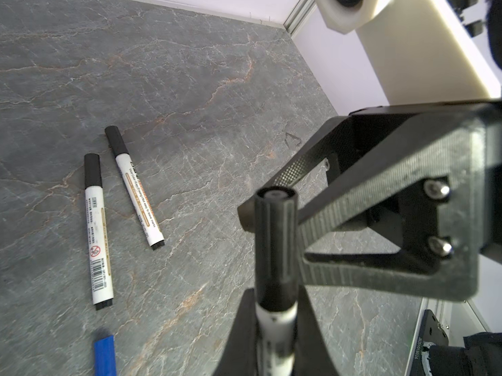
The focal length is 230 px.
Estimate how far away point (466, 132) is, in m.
0.072
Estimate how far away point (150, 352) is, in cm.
20.5
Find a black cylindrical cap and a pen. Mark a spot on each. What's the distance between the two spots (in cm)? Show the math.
Black cylindrical cap: pixel (117, 144), depth ≈ 25.0 cm
Pen: pixel (126, 165), depth ≈ 24.5 cm
Gap across the image ≈ 2.5 cm
Depth gap = 25.0 − 24.5 = 0.5 cm
Total distance = √(gap across the image² + depth gap²) = √(2.5² + 0.5²) = 2.5 cm
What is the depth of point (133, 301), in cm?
21.3
